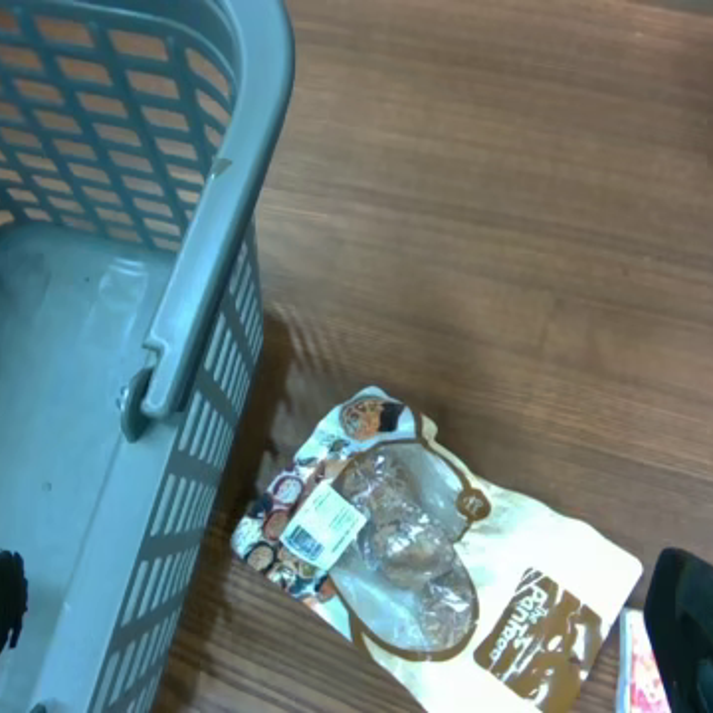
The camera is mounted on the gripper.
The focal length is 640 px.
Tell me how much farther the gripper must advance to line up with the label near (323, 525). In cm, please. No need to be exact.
26 cm more.

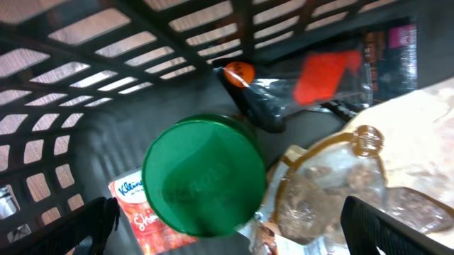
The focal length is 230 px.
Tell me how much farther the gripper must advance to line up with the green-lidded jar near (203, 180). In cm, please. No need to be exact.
2 cm more.

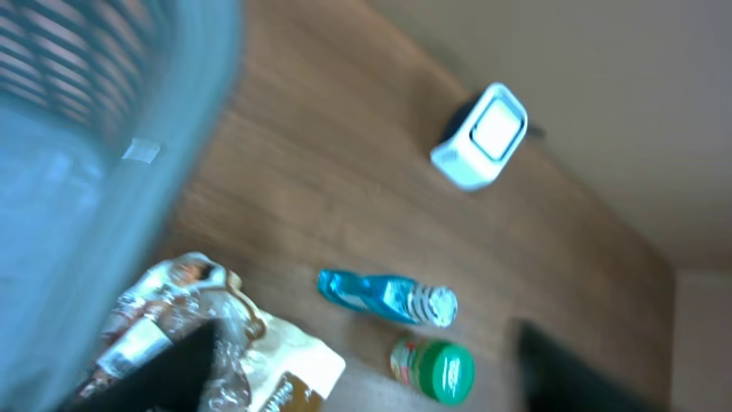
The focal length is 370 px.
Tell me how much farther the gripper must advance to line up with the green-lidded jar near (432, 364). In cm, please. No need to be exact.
22 cm more.

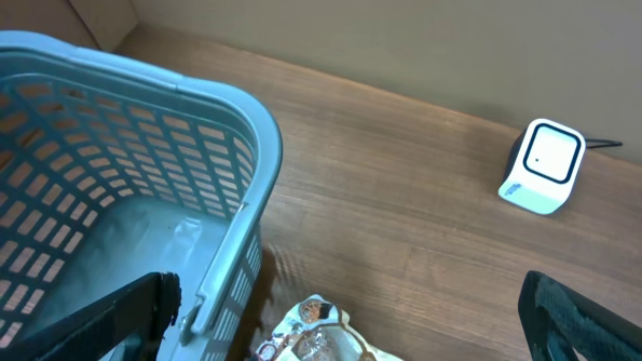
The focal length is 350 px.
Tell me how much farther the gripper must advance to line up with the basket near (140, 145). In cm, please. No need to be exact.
28 cm more.

